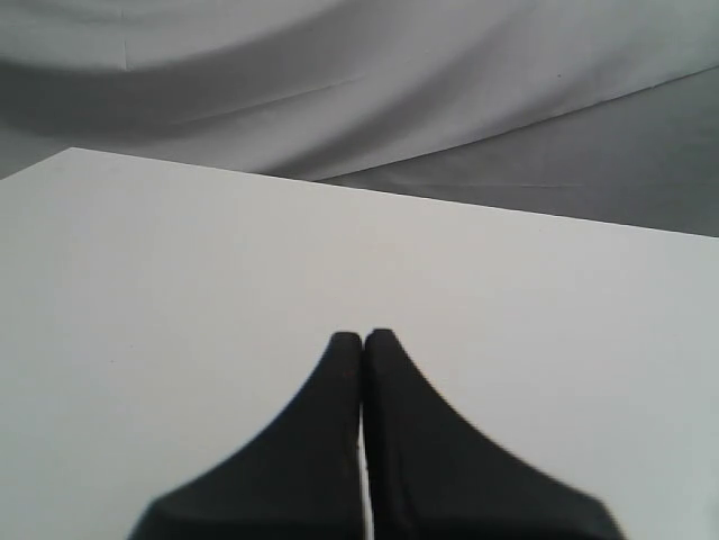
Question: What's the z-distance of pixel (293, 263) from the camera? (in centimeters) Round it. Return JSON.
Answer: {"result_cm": 56}

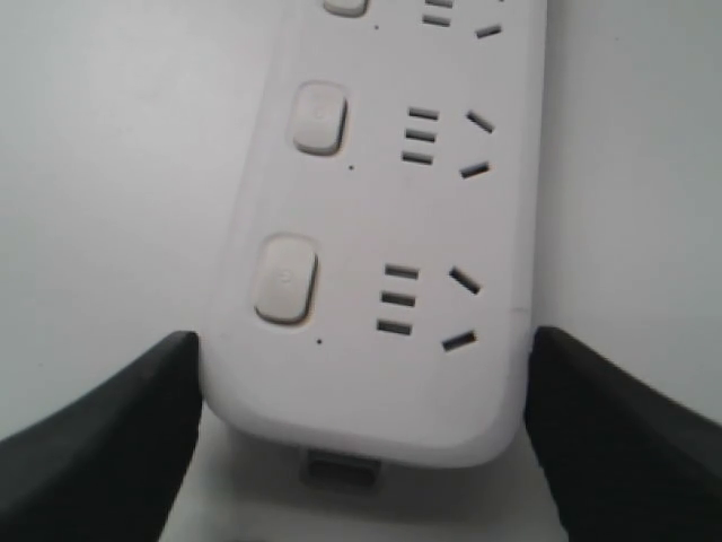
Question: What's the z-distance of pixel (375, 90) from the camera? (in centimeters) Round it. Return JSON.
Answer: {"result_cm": 14}

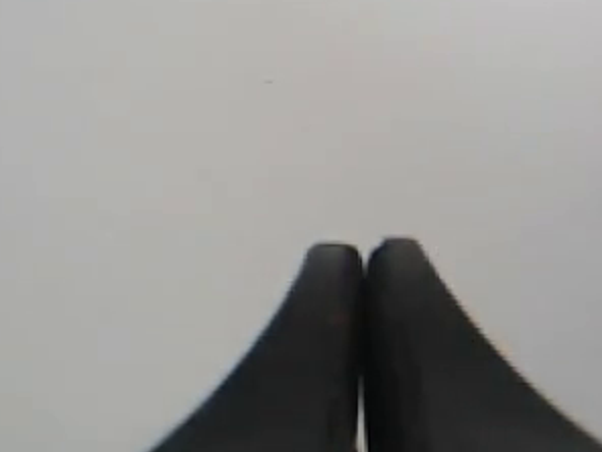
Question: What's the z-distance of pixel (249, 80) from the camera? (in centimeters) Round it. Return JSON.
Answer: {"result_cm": 41}

